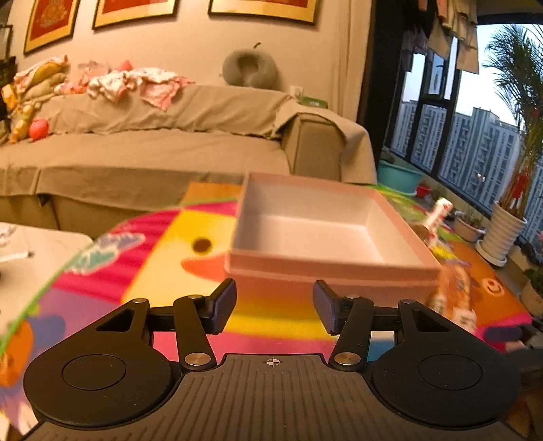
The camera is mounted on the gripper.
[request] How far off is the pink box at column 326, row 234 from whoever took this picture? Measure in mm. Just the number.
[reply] 357
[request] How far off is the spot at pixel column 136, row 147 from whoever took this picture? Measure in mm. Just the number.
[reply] 951
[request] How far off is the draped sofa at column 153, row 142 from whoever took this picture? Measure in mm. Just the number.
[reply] 998
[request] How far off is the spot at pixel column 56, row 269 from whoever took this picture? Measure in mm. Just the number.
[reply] 347
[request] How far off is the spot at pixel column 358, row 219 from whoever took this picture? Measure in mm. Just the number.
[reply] 383
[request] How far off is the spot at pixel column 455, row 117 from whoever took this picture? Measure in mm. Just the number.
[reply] 2219
